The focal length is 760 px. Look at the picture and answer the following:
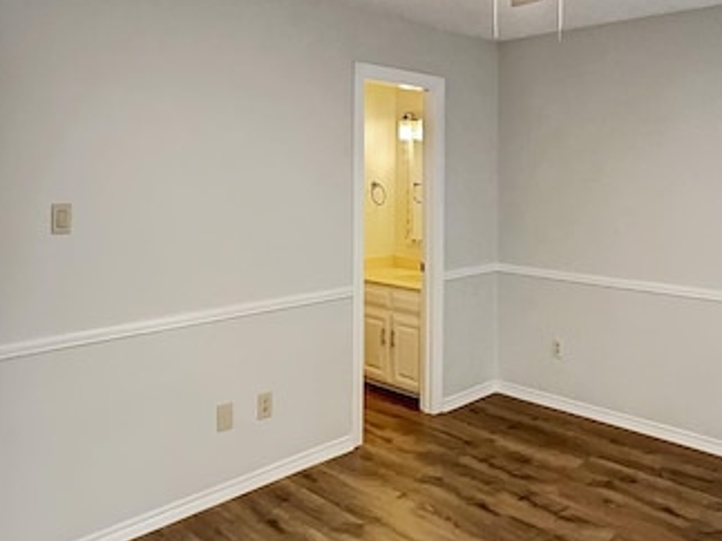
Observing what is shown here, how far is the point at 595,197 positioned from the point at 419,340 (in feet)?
4.58

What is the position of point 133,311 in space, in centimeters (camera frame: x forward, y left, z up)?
(315, 92, -18)

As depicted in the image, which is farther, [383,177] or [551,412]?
[383,177]

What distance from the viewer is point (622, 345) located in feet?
14.6

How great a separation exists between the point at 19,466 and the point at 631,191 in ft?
11.2

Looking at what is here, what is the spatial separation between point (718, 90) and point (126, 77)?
113 inches

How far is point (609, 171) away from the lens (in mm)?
4459

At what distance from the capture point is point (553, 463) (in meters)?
3.89

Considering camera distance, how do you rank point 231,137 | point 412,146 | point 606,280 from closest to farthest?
point 231,137
point 606,280
point 412,146

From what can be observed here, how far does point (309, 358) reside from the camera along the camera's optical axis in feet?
12.8

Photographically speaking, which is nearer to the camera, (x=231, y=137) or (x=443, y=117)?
(x=231, y=137)

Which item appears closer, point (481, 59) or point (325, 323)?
point (325, 323)

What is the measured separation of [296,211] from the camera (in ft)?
12.4

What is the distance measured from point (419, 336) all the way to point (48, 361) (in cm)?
250

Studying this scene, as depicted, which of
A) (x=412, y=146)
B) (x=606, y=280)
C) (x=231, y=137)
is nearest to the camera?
(x=231, y=137)

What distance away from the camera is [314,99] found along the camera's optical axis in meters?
3.84

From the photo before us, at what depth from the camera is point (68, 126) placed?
294 centimetres

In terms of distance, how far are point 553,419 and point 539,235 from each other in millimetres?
1172

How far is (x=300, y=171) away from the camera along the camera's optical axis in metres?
3.80

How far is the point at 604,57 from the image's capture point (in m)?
4.45

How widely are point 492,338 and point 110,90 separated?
9.95ft

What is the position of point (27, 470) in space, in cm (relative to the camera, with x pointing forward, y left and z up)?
(282, 122, -74)

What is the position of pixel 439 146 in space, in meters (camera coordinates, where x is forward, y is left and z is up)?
(4.66, -0.48, 0.73)
